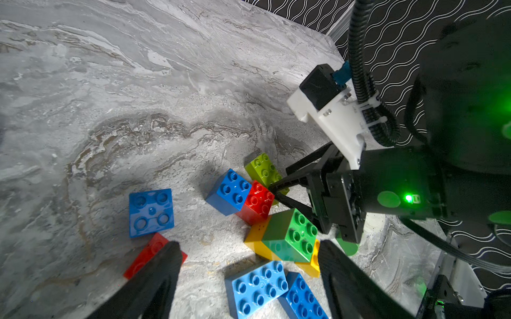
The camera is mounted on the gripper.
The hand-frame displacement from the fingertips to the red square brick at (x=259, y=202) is 0.8 cm to the right, 5.0 cm down and 9.2 cm forward.
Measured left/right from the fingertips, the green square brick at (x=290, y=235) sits 3.5 cm to the right.
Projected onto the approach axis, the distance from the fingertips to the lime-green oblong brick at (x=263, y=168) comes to 14.8 cm.
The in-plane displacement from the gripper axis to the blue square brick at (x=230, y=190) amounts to 2.1 cm to the left and 2.9 cm down.
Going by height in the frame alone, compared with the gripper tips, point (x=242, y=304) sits lower.
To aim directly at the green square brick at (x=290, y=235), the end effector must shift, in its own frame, down.
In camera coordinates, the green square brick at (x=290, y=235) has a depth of 15.9 cm.
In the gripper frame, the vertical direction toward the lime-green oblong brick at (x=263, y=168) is down.
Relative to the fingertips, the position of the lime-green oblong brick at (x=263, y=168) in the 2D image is higher.
